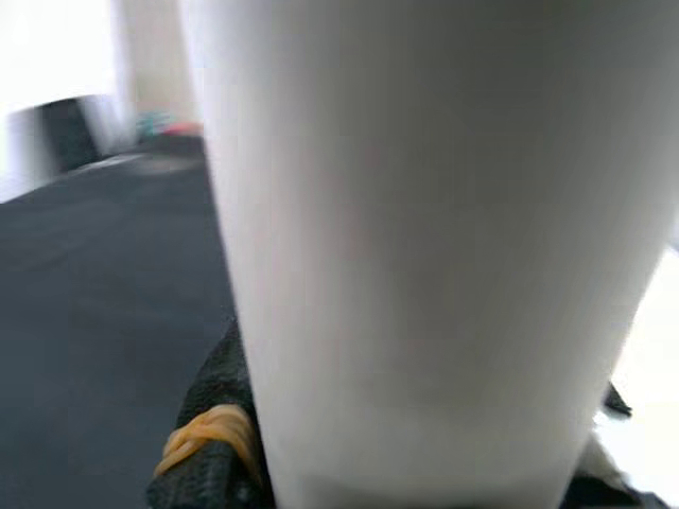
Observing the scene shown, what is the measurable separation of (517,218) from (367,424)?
0.108 ft

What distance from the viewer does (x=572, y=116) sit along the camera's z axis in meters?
0.038

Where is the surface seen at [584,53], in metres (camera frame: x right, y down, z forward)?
(0.021, -0.017, 0.036)

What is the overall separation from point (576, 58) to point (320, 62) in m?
0.022

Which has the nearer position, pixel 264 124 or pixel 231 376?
pixel 264 124

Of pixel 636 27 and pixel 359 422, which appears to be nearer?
pixel 636 27

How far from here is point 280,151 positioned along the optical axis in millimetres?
45

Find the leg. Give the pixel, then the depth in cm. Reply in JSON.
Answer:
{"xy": [424, 244], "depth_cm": 4.4}

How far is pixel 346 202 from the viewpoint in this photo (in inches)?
1.73

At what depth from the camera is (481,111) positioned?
0.038 meters

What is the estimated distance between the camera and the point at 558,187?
0.041 meters

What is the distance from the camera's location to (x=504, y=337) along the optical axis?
1.91 inches

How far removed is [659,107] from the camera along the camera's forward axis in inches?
1.55

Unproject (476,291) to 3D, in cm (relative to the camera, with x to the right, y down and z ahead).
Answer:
(1.5, 0.5, 4.6)

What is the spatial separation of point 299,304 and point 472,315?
0.020 meters

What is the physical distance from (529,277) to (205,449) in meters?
0.050

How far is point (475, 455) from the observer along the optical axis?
2.29 inches
